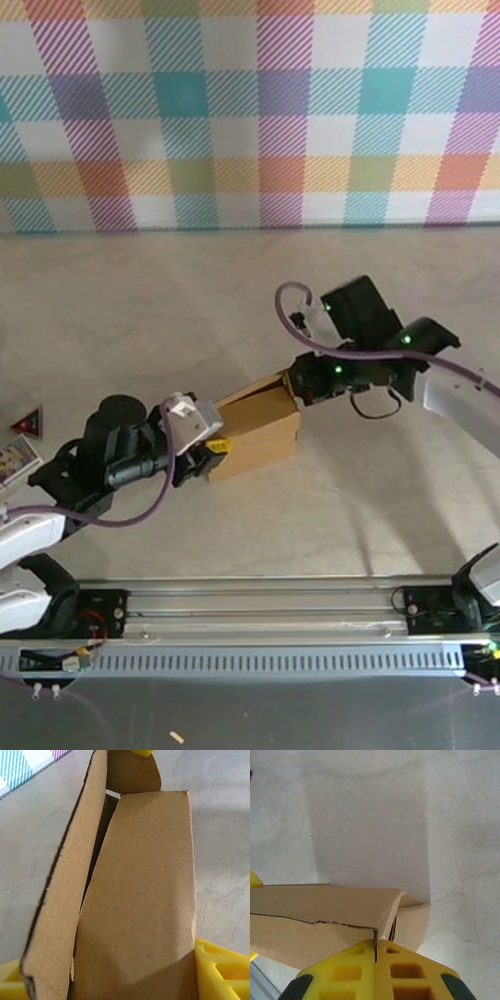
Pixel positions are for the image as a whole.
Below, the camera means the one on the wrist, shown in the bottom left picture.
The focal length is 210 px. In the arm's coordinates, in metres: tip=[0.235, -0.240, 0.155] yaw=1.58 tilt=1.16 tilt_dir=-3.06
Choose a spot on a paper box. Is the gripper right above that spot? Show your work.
Paper box: pixel (138, 906)
Going straight down, the gripper lands at: (131, 952)
Offset right in the picture ≈ 0.006 m
Offset up in the picture ≈ 0.013 m
Picture right, in the arm's axes = (cos(yaw), sin(yaw)) = (cos(1.58), sin(1.58)) = (-0.009, 1.000)
Picture up, in the arm's axes = (-sin(yaw), cos(yaw)) = (-1.000, -0.009)
Move = offset right × picture right + offset up × picture up = 0.006 × (-0.009, 1.000) + 0.013 × (-1.000, -0.009) = (-0.013, 0.006) m
Target = tip + move = (0.235, -0.240) + (-0.013, 0.006) = (0.222, -0.234) m
Length of the move = √((-0.013)² + 0.006²) = 0.014 m
Lined up (within 0.02 m)? 0.014 < 0.02, so yes
